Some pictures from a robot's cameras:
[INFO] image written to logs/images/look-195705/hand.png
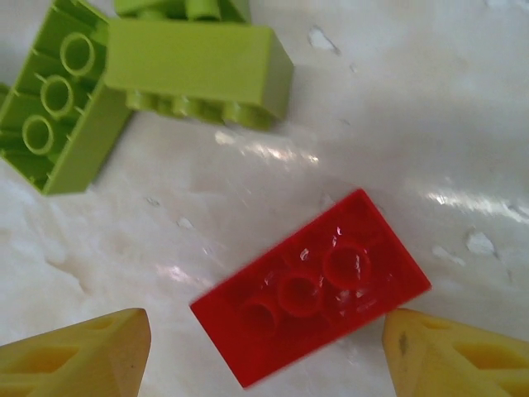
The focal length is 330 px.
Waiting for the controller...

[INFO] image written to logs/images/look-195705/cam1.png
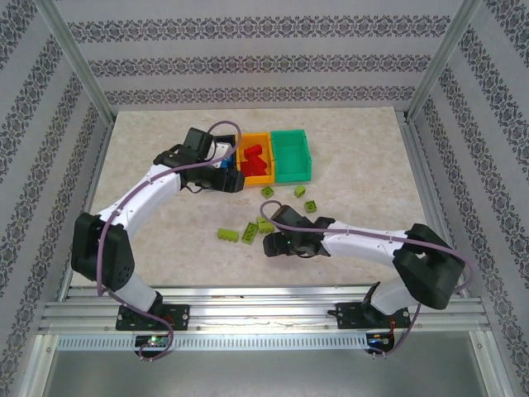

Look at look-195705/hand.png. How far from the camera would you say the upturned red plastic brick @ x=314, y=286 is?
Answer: Around 3.7 inches
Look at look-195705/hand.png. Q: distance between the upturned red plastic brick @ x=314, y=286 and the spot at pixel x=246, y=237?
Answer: Around 1.4 inches
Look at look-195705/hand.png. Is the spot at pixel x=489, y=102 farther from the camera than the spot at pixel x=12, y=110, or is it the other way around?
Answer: The spot at pixel x=12, y=110
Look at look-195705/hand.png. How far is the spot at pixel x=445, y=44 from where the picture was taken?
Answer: Around 3.8 inches
